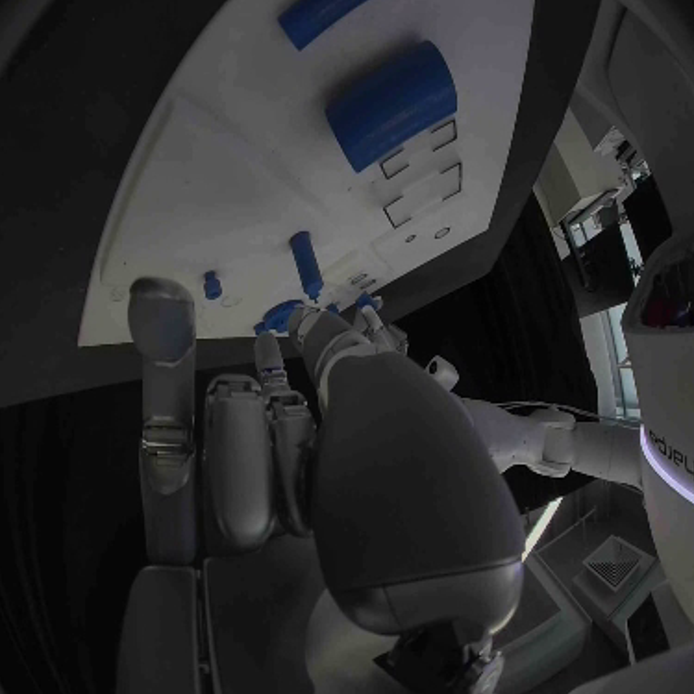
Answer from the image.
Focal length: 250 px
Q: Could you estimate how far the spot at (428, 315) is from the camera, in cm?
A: That's 129.0 cm.
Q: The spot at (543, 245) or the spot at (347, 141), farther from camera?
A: It would be the spot at (543, 245).
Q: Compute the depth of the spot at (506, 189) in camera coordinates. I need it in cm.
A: It's about 24.9 cm away.
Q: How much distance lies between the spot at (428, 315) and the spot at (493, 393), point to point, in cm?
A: Estimated: 55.6 cm.
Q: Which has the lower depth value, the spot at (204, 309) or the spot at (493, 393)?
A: The spot at (204, 309) sits closer.
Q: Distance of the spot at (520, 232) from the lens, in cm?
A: Approximately 122.5 cm.
